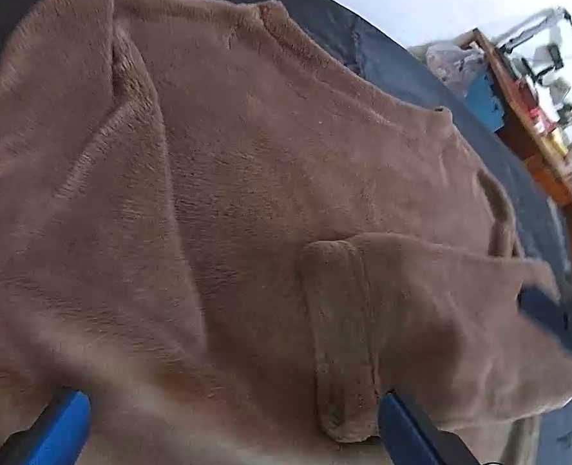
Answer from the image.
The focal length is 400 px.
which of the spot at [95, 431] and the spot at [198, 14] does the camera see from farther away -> spot at [198, 14]
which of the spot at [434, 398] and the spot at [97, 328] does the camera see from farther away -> spot at [434, 398]
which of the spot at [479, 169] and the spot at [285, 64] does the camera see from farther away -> spot at [479, 169]
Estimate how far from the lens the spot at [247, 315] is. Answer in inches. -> 7.1
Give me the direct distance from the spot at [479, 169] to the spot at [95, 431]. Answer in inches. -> 16.6
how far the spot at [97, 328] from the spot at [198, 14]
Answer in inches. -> 8.7
